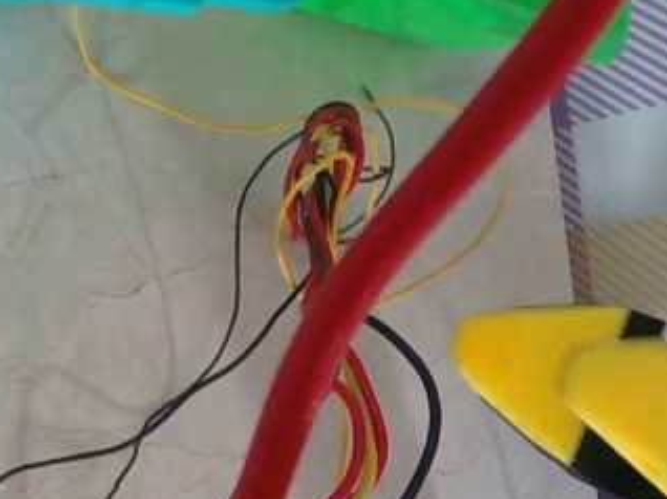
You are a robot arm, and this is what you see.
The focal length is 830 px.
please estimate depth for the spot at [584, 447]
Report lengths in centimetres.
30.0

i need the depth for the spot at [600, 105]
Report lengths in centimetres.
74.3

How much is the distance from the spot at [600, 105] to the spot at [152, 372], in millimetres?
545

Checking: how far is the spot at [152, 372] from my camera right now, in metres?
0.311

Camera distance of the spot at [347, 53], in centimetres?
45.4

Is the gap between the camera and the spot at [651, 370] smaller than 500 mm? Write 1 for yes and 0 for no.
1

